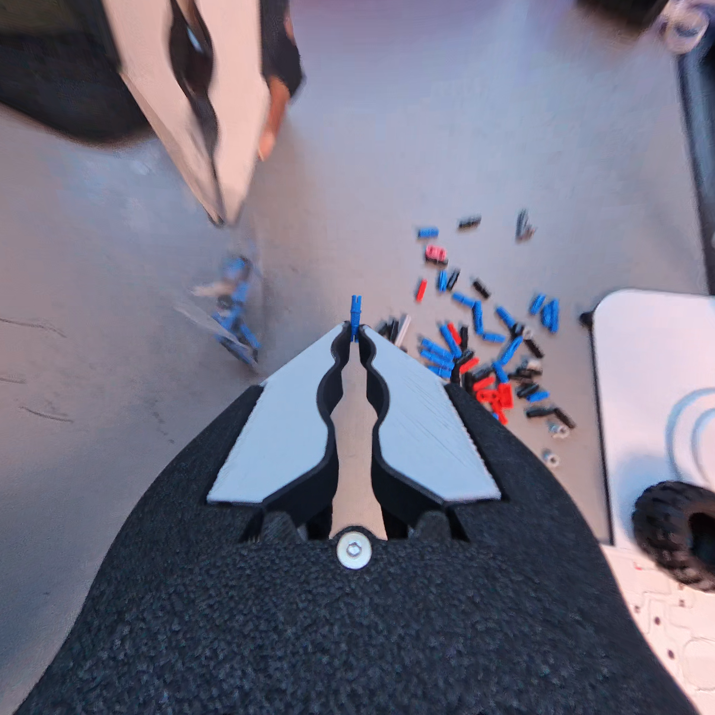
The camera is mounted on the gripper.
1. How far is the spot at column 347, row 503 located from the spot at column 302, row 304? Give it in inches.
Straight line: 5.4 in.
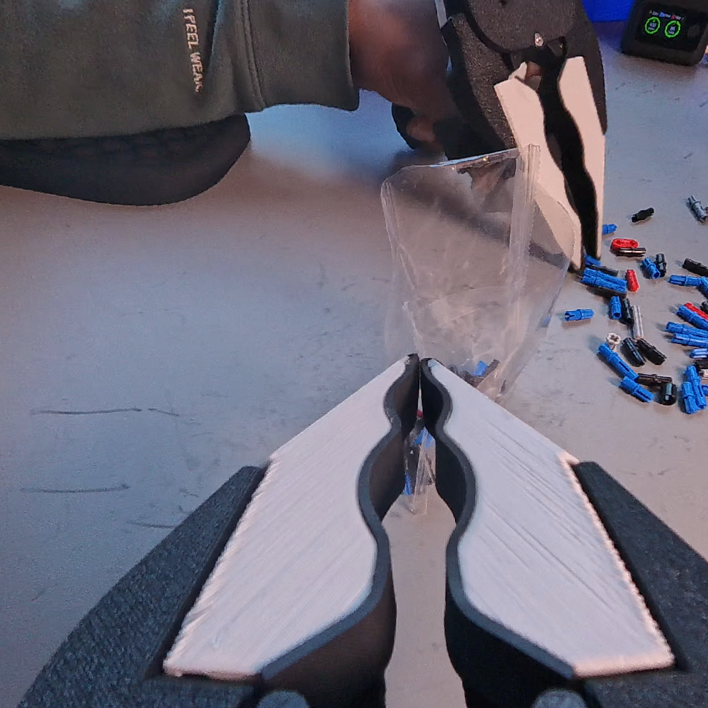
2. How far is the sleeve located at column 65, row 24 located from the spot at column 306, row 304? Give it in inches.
Straight line: 7.4 in.
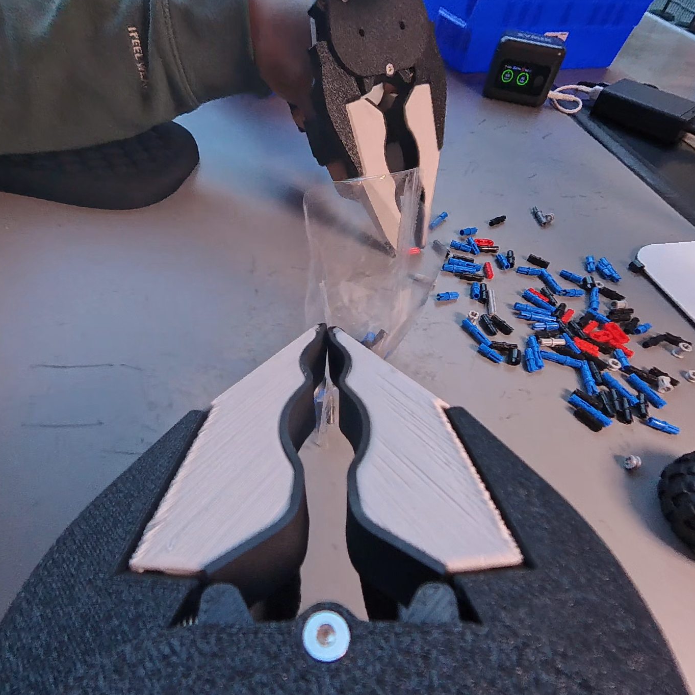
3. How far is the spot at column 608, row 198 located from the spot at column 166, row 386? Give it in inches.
Straight line: 16.6 in.
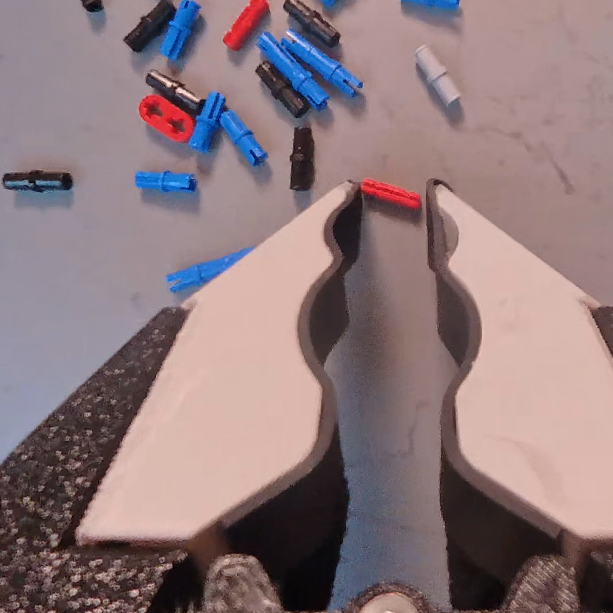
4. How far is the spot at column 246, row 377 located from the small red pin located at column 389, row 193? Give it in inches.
Straight line: 3.1 in.
